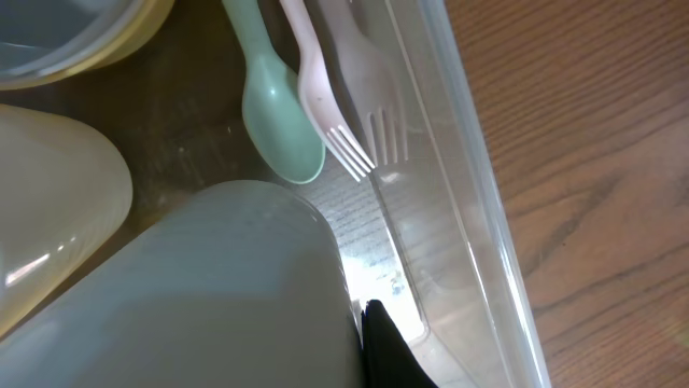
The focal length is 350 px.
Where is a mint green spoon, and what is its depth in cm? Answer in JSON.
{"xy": [287, 143], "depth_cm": 15.4}
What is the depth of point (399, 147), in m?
0.175
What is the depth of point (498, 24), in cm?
17.2
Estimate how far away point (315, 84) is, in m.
0.152
